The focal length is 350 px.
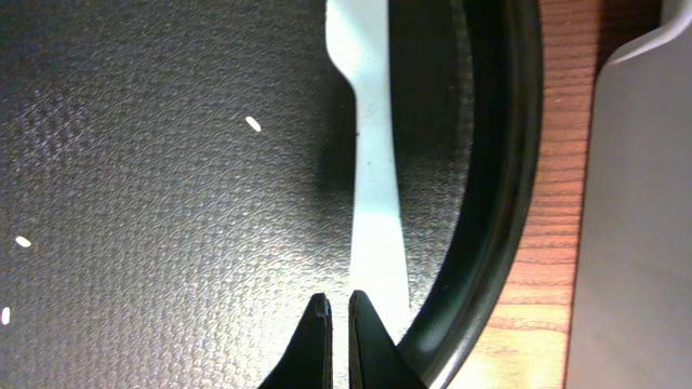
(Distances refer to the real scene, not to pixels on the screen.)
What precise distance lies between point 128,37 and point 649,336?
206mm

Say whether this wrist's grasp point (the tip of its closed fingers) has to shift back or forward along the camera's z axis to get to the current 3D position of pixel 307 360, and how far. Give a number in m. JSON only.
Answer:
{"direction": "back", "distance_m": 0.030}

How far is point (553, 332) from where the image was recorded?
141 millimetres

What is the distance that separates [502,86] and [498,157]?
0.080ft

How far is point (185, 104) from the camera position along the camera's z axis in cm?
13.5

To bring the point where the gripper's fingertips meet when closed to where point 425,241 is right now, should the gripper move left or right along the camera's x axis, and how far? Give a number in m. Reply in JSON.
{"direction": "right", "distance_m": 0.032}

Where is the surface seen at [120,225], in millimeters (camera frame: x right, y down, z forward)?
(-91, 13, 143)

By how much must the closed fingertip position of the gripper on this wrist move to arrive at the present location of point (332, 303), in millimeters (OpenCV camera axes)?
(-4, 9, 45)

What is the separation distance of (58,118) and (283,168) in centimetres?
9.3

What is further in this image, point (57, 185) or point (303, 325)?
point (57, 185)

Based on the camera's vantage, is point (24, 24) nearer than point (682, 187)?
No

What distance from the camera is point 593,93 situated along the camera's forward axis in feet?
0.423

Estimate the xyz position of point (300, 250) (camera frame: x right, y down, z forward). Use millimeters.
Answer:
(-17, 23, 139)

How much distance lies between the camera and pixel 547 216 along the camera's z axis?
13.6 centimetres

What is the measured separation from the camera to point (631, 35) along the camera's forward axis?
0.412ft

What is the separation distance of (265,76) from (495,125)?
0.283 ft

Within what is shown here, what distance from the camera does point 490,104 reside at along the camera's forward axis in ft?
0.410

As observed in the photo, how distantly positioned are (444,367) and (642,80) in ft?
0.372

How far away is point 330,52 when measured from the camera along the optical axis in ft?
0.422

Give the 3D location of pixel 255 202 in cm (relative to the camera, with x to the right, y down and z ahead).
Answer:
(-3.4, 0.4, 13.8)

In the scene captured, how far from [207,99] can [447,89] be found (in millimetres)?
91

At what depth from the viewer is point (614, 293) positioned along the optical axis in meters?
0.119

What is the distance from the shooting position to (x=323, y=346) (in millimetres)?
70

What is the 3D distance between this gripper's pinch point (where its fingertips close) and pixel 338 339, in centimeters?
5.1

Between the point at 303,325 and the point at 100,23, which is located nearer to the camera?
the point at 303,325
